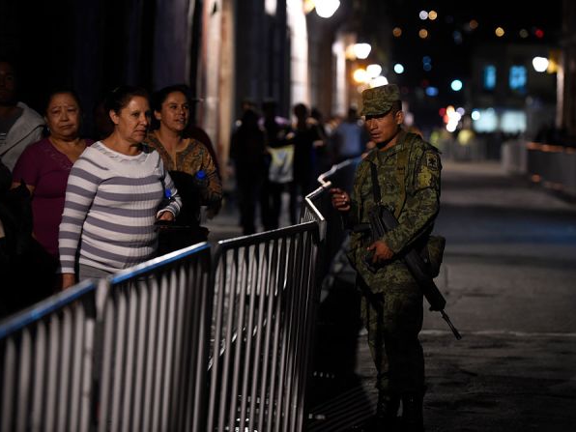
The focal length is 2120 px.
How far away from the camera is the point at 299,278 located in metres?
10.7

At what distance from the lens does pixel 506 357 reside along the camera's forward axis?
15.2 meters

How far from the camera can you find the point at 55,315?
5.68m

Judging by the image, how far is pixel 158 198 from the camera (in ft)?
35.8

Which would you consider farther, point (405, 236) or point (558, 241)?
point (558, 241)

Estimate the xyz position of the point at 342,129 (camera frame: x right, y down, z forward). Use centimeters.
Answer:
(115, -183, 4479)

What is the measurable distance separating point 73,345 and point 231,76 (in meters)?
38.6

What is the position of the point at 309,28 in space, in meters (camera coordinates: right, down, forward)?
(0.69, -5.92, 67.03)

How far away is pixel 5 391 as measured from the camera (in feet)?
17.2

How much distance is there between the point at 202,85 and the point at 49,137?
79.8 feet

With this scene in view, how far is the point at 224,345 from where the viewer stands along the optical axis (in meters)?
9.06

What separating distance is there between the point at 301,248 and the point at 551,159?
42646 mm

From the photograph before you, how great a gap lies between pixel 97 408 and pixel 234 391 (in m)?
2.61

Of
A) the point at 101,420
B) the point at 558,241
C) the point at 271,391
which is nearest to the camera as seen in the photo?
the point at 101,420

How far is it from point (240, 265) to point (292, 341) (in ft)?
5.50

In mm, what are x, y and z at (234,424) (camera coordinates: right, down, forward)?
(-232, 902, 9187)

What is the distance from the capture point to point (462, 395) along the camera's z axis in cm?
1308

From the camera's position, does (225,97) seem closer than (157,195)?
No

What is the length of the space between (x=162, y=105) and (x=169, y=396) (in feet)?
19.2

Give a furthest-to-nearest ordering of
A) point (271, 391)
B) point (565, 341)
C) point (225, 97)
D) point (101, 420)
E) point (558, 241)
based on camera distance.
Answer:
1. point (225, 97)
2. point (558, 241)
3. point (565, 341)
4. point (271, 391)
5. point (101, 420)

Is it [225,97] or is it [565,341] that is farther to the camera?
[225,97]

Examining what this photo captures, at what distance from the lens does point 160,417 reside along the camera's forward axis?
7.41 meters

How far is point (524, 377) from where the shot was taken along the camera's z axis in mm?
14030
